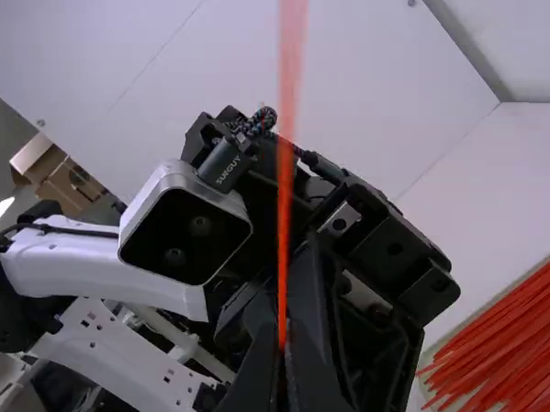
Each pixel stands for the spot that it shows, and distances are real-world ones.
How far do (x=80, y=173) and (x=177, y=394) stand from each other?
249.8 cm

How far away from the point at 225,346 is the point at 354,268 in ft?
0.23

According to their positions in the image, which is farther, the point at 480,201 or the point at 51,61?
the point at 51,61

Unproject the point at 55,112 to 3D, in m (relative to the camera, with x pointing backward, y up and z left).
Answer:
(-0.783, 0.203, 0.476)

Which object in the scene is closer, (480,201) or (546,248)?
(546,248)

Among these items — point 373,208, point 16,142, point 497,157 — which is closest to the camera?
point 373,208

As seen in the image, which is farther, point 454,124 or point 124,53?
point 454,124

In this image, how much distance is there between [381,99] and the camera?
0.79 meters

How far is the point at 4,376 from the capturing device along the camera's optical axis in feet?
5.96

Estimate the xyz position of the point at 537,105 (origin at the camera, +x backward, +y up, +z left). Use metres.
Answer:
(-0.692, 0.196, -0.514)

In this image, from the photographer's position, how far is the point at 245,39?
74.9 cm

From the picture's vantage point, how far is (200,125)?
6.32 inches

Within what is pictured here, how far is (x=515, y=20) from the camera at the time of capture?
0.62 meters

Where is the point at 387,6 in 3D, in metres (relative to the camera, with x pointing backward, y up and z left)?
(-0.746, 0.416, -0.236)

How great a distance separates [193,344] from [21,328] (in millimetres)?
896

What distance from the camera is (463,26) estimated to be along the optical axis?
0.76 meters

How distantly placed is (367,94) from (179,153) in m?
0.44

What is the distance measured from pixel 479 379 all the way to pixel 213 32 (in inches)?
29.28

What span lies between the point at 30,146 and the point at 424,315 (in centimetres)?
296.3

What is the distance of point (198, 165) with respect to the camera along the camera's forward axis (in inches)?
5.87

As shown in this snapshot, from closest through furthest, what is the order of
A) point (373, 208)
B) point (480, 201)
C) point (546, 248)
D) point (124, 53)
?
point (373, 208) < point (546, 248) < point (480, 201) < point (124, 53)

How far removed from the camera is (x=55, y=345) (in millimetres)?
348

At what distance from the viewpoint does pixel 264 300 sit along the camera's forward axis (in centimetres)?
15.1
